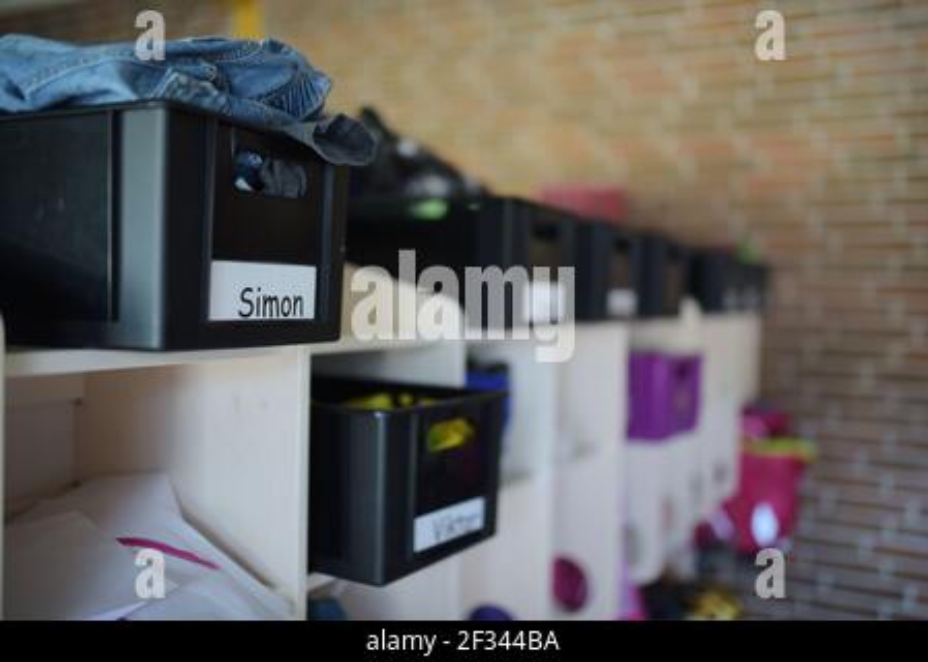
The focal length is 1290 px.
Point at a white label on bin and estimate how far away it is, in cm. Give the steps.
Pixel: (261, 292)
Edge pixels: (209, 290), (315, 292)
Size in pixels = √((315 - 209)² + (292 - 290)²) = 106 px
Real size ≈ 12.4 cm
Depth = focal length · real size / size in pixels = 1290 · 12.4 / 106 = 150.9 cm
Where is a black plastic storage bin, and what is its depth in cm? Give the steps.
Pixel: (464, 241)
Edge pixels: (348, 226), (573, 253)
Size in pixels = √((573 - 348)² + (253 - 226)²) = 227 px
Real size ≈ 37.5 cm
Depth = focal length · real size / size in pixels = 1290 · 37.5 / 227 = 213.1 cm
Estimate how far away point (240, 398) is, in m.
1.716
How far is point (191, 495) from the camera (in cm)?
176.0
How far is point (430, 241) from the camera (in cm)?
213.2
